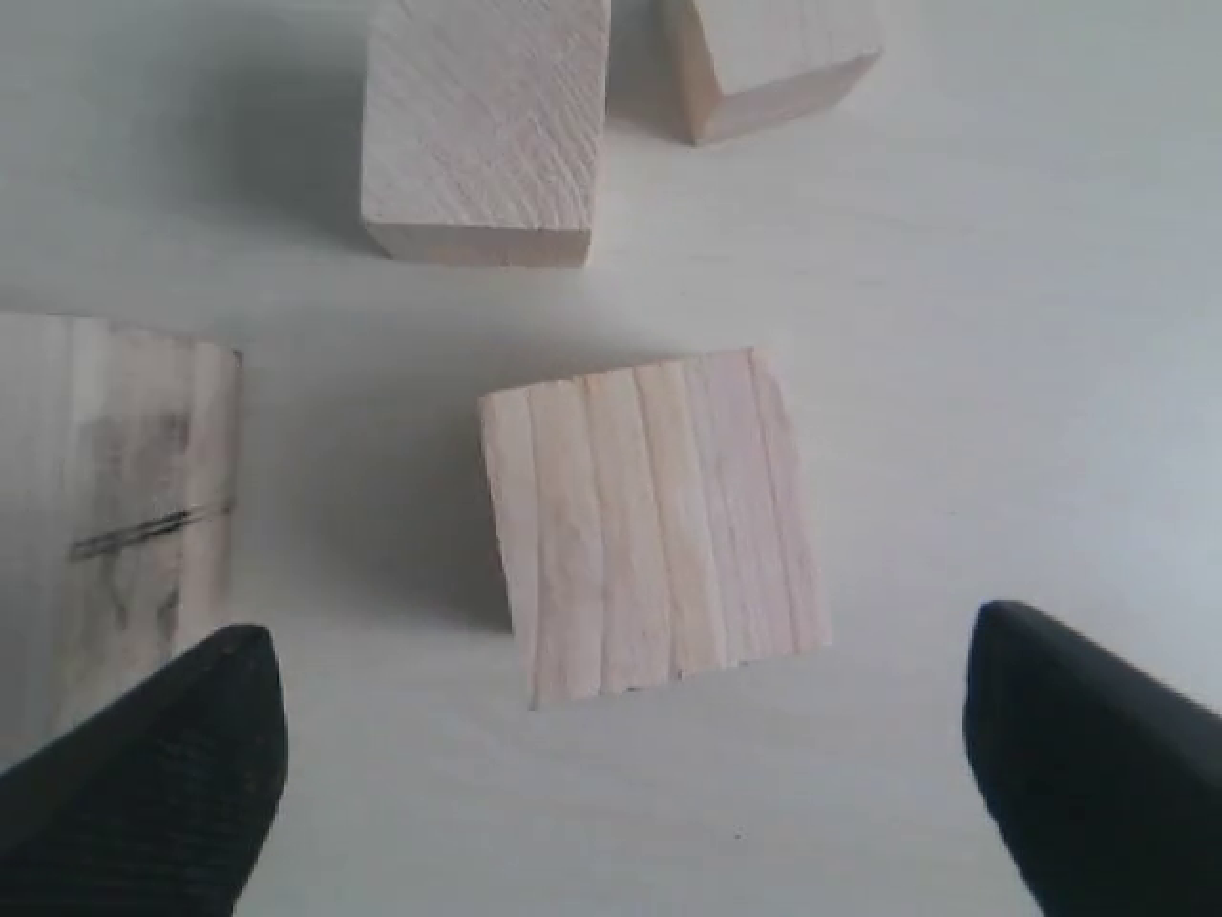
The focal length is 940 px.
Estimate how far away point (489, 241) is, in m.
0.206
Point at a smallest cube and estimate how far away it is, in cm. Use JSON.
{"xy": [652, 501], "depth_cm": 17.9}
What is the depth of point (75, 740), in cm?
8.9
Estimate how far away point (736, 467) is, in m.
0.181
